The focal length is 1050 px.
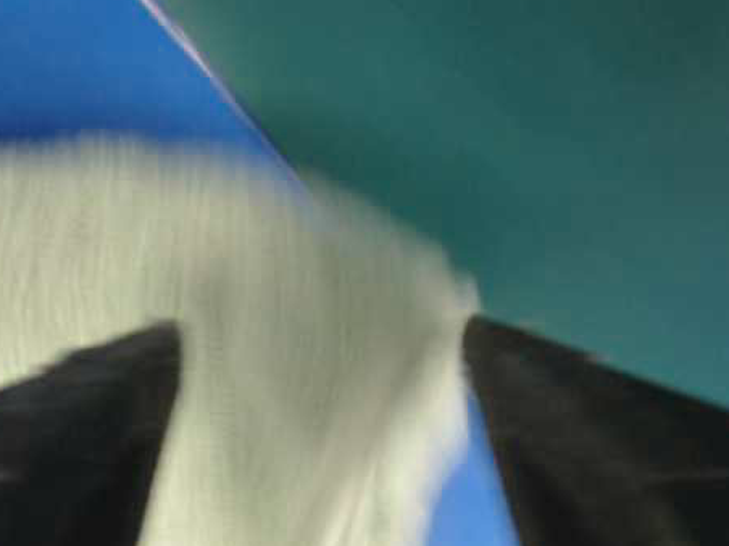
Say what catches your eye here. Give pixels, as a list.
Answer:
- bath towel (274, 427)

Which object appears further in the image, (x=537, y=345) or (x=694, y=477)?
(x=537, y=345)

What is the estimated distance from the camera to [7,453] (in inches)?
3.66

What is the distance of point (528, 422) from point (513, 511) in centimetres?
1.4

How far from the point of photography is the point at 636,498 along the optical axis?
91 mm

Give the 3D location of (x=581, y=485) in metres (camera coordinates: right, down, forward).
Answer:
(0.022, 0.022, 0.107)

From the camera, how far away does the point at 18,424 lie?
10.1 cm

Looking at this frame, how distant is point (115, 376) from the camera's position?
0.394 feet

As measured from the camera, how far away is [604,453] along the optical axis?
3.86 inches

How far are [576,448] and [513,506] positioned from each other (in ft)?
0.090

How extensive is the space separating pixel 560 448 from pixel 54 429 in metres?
0.052

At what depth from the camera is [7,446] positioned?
0.095 m

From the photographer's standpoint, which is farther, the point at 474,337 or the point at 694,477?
the point at 474,337

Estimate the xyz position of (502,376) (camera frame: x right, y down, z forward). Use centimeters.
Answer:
(1.7, 1.3, 13.3)

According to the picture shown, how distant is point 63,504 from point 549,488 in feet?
0.199

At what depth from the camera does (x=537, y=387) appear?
0.118 m

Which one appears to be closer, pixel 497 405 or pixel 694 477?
pixel 694 477

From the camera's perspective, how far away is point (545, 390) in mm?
116
